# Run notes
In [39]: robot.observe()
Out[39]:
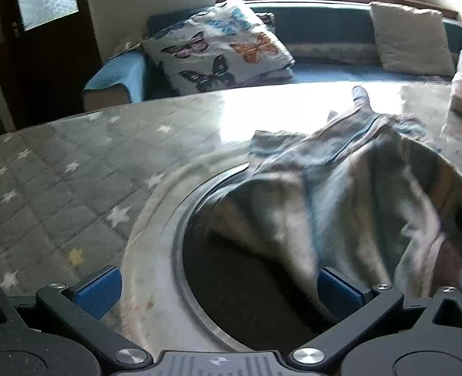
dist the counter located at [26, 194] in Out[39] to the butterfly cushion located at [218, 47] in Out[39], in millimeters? approximately 1249 mm
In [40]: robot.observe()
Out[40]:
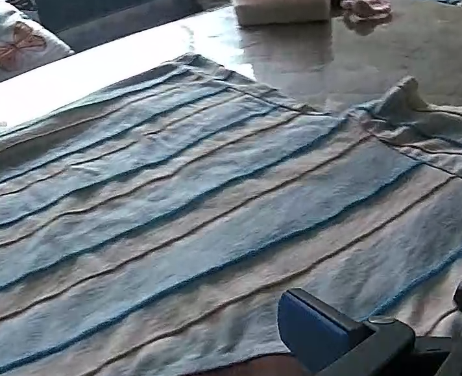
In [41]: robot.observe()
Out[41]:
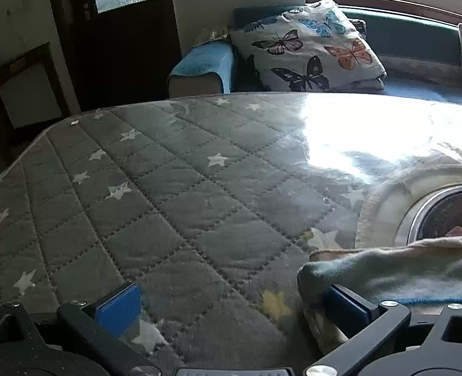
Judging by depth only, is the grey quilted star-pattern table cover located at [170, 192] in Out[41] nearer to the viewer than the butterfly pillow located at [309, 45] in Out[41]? yep
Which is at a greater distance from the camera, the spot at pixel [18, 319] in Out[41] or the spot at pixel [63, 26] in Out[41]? the spot at pixel [63, 26] in Out[41]
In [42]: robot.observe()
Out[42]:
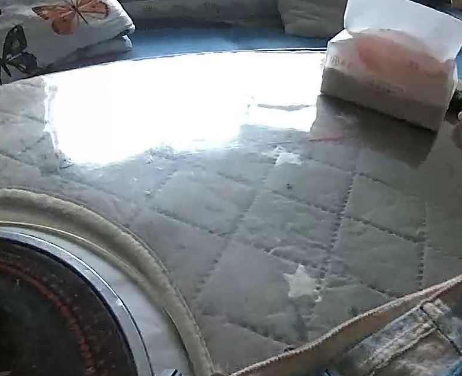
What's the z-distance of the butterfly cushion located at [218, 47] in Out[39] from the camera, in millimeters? approximately 1359 mm
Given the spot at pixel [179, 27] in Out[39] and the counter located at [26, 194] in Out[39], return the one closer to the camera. the counter located at [26, 194] in Out[39]
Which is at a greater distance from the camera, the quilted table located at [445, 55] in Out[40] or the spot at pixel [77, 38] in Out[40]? the spot at pixel [77, 38] in Out[40]
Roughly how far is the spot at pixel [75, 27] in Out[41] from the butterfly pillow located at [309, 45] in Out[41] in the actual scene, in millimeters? approximately 1675 mm
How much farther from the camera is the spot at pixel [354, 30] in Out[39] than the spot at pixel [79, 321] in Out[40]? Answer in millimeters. 1406 mm
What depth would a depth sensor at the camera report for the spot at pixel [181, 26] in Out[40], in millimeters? approximately 667 mm
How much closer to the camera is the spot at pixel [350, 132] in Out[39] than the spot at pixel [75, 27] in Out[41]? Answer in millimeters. 1530 mm
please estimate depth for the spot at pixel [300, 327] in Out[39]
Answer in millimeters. approximately 188 mm
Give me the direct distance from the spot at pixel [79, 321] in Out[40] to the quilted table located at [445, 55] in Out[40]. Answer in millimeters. approximately 427 mm
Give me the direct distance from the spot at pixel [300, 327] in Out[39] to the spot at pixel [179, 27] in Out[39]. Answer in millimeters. approximately 1558 mm
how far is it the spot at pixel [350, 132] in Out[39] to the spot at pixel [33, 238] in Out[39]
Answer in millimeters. approximately 340 mm
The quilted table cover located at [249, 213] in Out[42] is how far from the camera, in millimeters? approximately 269 mm
